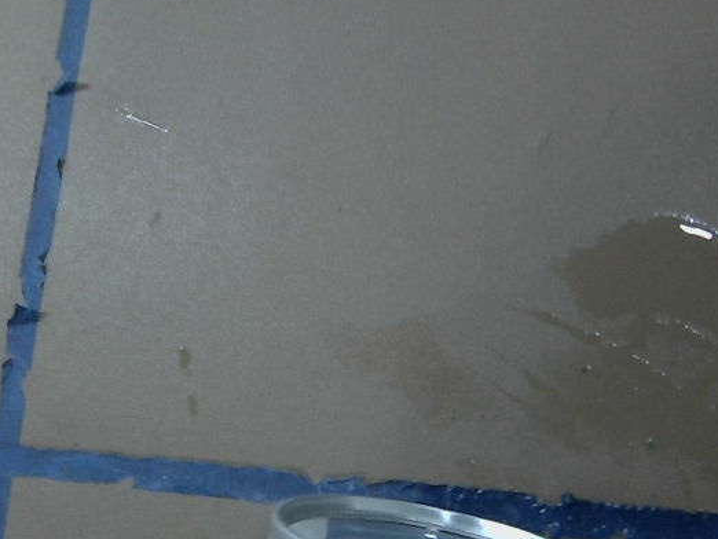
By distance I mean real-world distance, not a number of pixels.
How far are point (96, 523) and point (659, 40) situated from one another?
222 millimetres

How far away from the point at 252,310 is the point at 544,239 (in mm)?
90

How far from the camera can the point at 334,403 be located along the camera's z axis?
0.611 feet

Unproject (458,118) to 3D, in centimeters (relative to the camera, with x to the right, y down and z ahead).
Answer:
(3.1, -4.6, 19.7)

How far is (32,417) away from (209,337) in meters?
0.063

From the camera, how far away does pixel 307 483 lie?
18.3 centimetres

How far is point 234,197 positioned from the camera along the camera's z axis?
207 mm

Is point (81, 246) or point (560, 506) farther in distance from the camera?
point (81, 246)

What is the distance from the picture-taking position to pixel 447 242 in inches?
7.46

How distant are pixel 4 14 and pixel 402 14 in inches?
5.83

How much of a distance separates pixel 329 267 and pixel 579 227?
0.245 ft

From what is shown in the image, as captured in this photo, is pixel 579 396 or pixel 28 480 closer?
pixel 579 396

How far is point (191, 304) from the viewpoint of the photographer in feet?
0.664

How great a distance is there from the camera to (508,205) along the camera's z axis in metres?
0.188

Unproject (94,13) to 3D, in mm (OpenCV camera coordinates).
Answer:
(-94, -91, 234)

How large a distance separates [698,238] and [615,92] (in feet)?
0.162

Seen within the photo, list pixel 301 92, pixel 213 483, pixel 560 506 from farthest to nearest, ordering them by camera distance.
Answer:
pixel 301 92
pixel 213 483
pixel 560 506

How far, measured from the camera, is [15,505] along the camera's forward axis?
200mm

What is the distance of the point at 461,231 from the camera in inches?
7.45

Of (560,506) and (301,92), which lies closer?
(560,506)

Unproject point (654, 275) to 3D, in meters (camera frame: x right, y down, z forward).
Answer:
(0.082, 0.002, 0.175)

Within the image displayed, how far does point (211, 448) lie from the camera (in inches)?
7.52

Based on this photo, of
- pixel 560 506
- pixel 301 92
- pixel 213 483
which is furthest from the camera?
pixel 301 92
